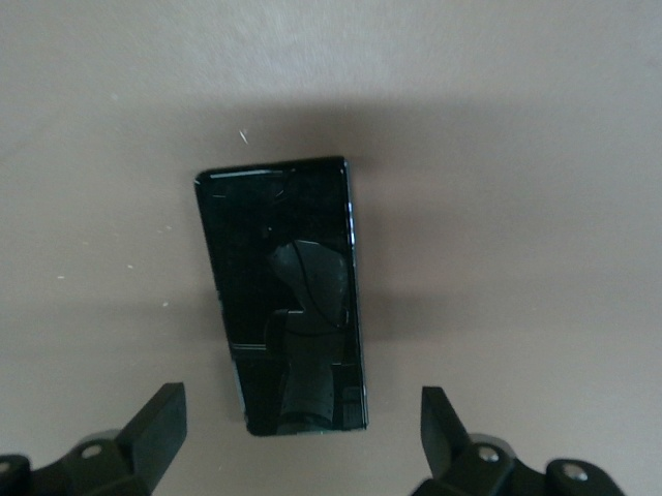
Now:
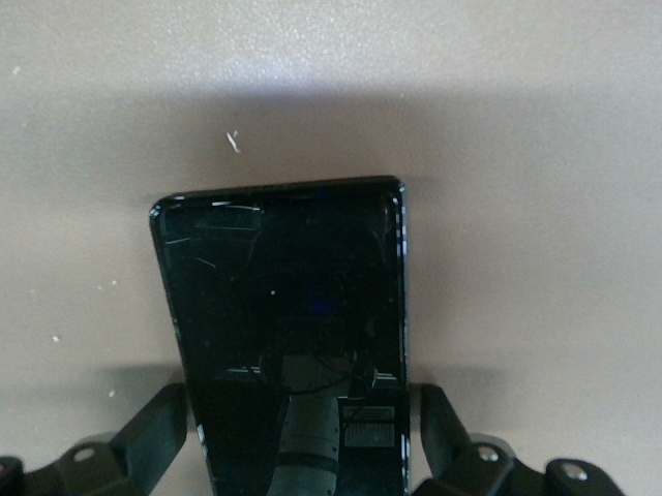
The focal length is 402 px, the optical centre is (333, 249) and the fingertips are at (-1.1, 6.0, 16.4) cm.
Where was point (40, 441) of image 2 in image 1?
[113, 350]
